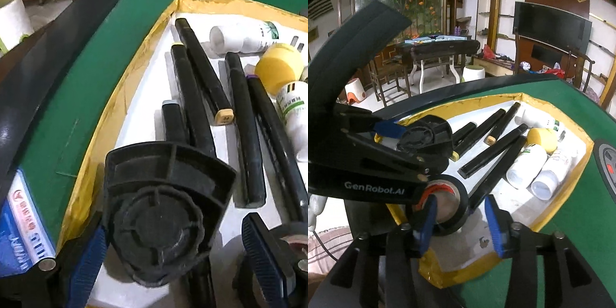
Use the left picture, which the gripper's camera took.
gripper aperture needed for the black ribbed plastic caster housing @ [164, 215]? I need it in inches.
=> ~2.1 inches
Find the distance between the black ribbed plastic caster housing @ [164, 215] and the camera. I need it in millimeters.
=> ~104 millimeters
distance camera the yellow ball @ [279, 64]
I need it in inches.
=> ~7.0 inches
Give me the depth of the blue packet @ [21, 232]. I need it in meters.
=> ~0.130 meters
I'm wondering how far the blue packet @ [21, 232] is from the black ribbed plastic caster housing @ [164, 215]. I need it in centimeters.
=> ~10.2 centimeters
